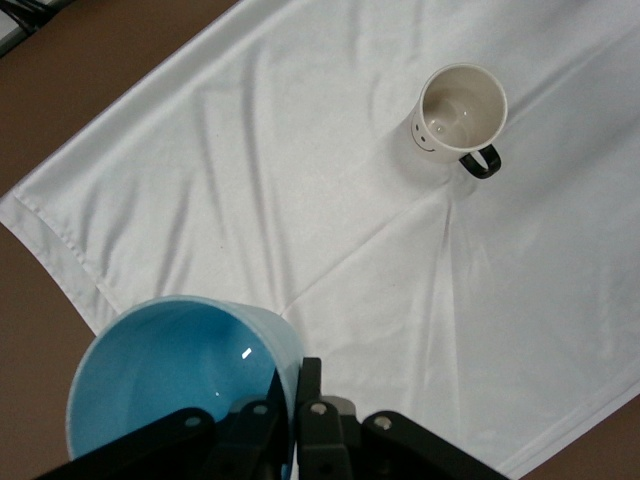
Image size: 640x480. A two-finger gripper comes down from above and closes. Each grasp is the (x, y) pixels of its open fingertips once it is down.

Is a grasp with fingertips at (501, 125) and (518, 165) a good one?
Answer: No

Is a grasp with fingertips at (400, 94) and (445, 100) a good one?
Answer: Yes

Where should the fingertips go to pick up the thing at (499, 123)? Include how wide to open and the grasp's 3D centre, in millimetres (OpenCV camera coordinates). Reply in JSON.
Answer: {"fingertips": [[409, 126], [432, 120]], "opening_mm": 27, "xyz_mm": [110, -137, 437]}

